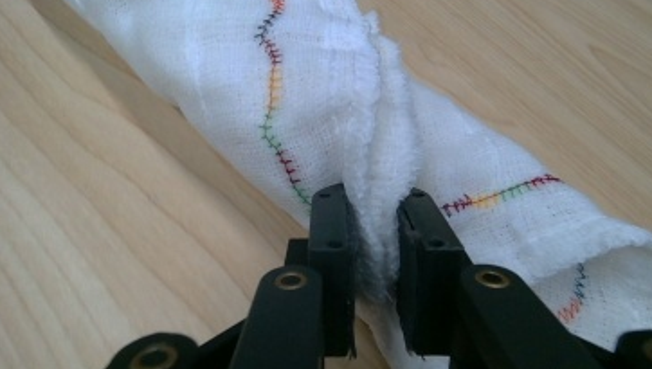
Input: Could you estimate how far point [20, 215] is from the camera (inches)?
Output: 5.0 inches.
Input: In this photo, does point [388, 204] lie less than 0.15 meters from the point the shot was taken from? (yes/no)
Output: yes
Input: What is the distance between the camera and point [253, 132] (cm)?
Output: The camera is 10.1 centimeters from point [253, 132].
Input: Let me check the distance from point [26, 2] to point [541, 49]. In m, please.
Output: The distance is about 0.221 meters.
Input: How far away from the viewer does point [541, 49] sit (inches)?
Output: Point [541, 49] sits about 6.6 inches away.
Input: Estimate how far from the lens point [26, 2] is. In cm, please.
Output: Its depth is about 16.9 centimeters.
